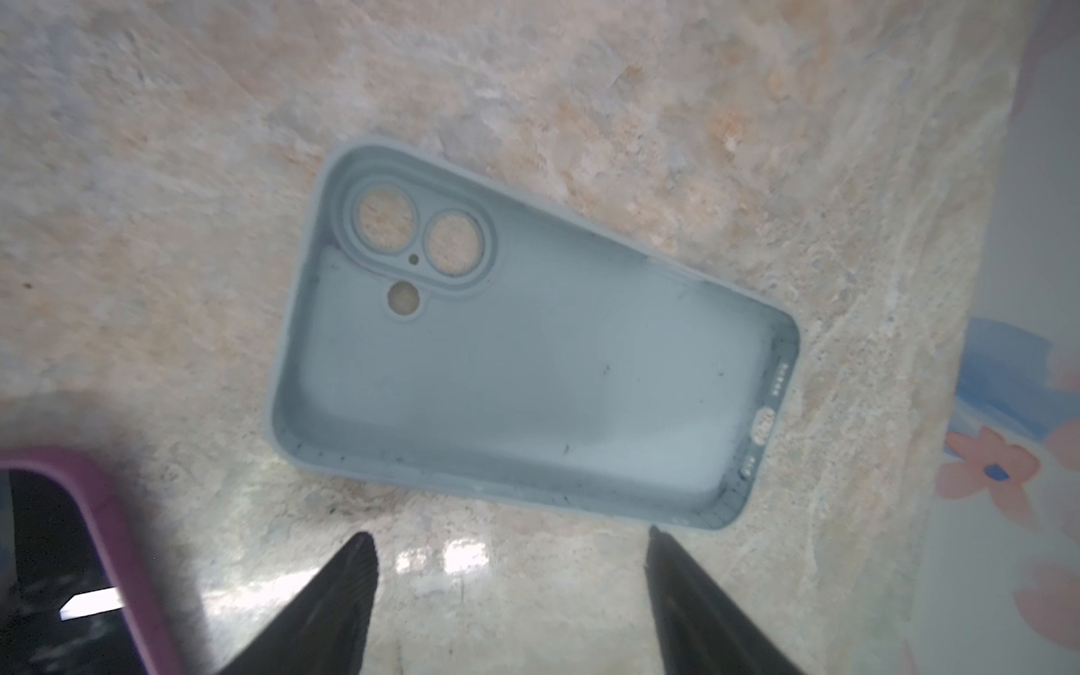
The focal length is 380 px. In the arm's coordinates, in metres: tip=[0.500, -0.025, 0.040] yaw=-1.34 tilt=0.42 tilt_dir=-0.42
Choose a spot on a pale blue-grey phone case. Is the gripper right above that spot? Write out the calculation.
Pale blue-grey phone case: pixel (579, 376)
Where the gripper would land: (488, 504)
Error right in the picture ~ 0.029 m
Error up in the picture ~ 0.036 m
Picture right, in the arm's axes = (cos(yaw), sin(yaw)) = (cos(-1.34), sin(-1.34)) = (0.229, -0.973)
Picture up, in the arm's axes = (-sin(yaw), cos(yaw)) = (0.973, 0.229)
Move = error right * picture right + error up * picture up = 0.029 * (0.229, -0.973) + 0.036 * (0.973, 0.229) = (0.042, -0.020) m
Goal = tip + move = (0.500, -0.025) + (0.042, -0.020) = (0.542, -0.045) m
Distance to move = sqrt(0.042**2 + (-0.020)**2) = 0.047 m
Lined up (within 0.02 m)? 0.047 >= 0.02, so no
